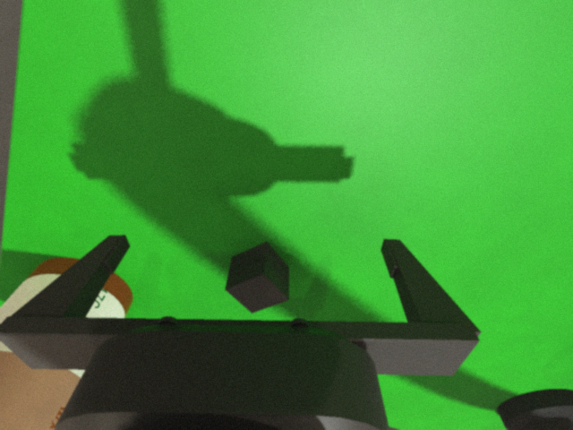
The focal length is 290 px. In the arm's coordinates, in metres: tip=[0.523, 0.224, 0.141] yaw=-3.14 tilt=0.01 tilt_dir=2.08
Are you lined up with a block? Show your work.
Block: pixel (258, 278)
Where the gripper would land: (263, 180)
Error right in the picture ≈ -0.003 m
Error up in the picture ≈ -0.049 m
Picture right, in the arm's axes = (cos(yaw), sin(yaw)) = (cos(-3.14), sin(-3.14)) = (-1.000, -0.002)
Picture up, in the arm's axes = (-sin(yaw), cos(yaw)) = (0.002, -1.000)
Move = error right × picture right + error up × picture up = -0.003 × (-1.000, -0.002) + (-0.049) × (0.002, -1.000) = (0.003, 0.049) m
New position = tip + move = (0.523, 0.224) + (0.003, 0.049) = (0.526, 0.273) m
Length of the move = √(0.003² + 0.049²) = 0.049 m
Lined up (within 0.02 m)? 0.049 ≥ 0.02, so no
